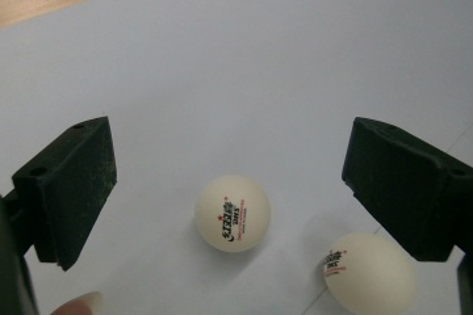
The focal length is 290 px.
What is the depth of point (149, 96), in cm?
21.2
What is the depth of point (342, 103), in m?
0.230
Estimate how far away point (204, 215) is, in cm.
13.8
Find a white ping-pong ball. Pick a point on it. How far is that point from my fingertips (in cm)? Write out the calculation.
Where the fingertips would meet: at (224, 145), depth ≈ 10.8 cm
White ping-pong ball: at (231, 213), depth ≈ 13.2 cm
Ahead = object depth - fingertip depth = 13.2 - 10.8 = 2.4 cm
Right of the fingertips ≈ 0.5 cm
Down from the fingertips ≈ 3.0 cm
Straight-line distance = sqrt(ahead^2 + right^2 + down^2) = sqrt(2.4^2 + 0.5^2 + 3.0^2) = 3.9 cm
